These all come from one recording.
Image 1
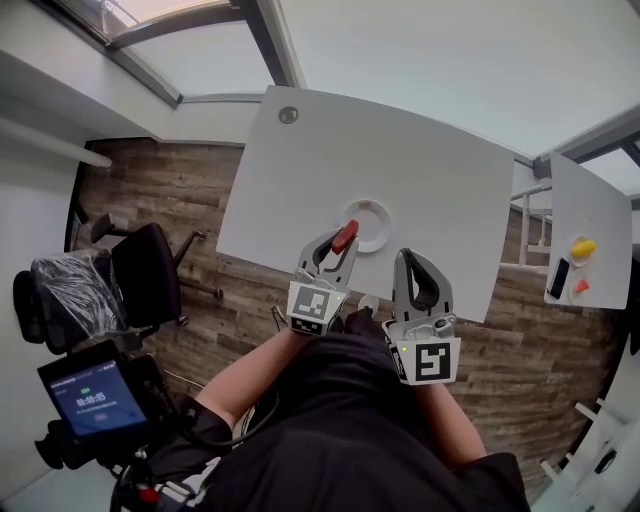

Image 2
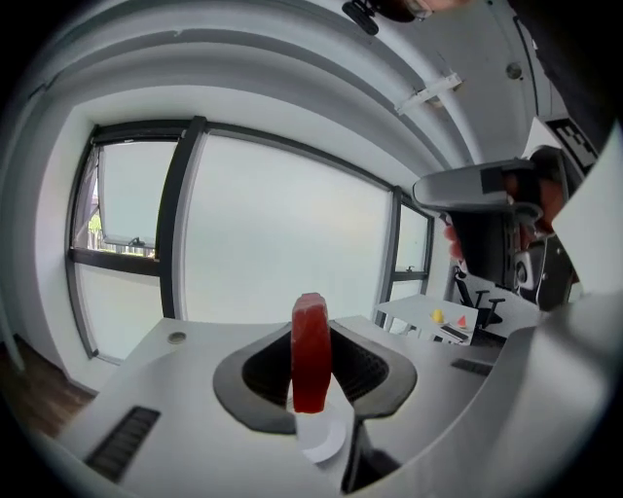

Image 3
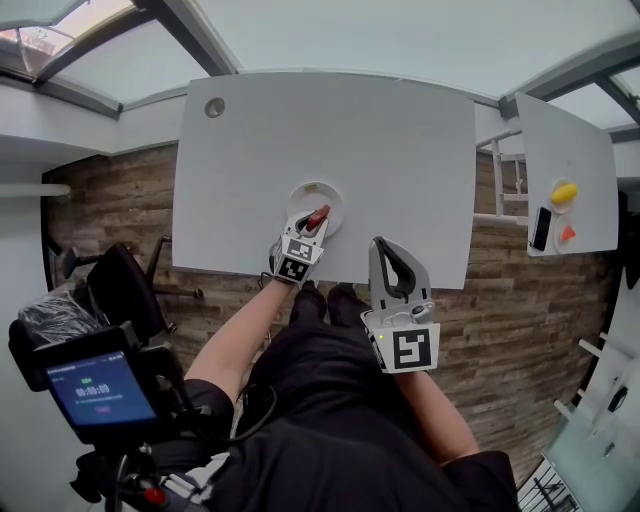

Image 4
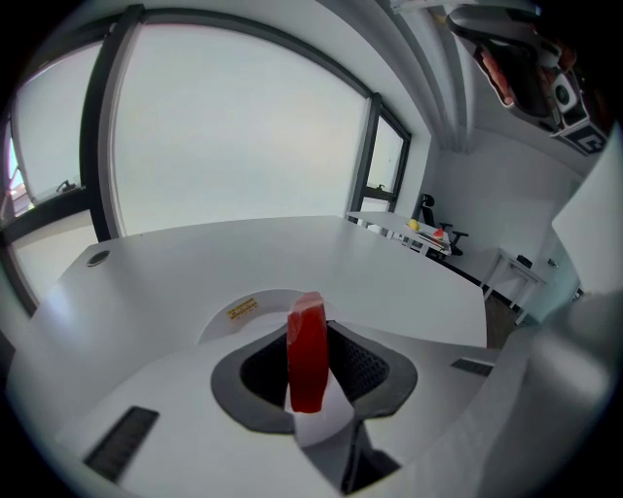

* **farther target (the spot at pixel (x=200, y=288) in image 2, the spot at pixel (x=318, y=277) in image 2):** The spot at pixel (x=318, y=277) in image 2.
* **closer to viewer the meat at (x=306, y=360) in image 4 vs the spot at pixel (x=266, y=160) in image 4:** The meat at (x=306, y=360) in image 4.
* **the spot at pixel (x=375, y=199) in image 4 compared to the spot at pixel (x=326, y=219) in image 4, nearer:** The spot at pixel (x=326, y=219) in image 4.
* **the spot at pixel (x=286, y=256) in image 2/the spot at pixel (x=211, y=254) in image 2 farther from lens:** The spot at pixel (x=286, y=256) in image 2.
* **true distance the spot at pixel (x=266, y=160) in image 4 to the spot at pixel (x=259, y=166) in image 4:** 5.1 centimeters.
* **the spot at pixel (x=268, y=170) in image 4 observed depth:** 75.6 centimeters.
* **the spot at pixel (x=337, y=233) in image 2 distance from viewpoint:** 109.1 centimeters.
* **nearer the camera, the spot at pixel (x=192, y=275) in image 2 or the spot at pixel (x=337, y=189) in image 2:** The spot at pixel (x=192, y=275) in image 2.
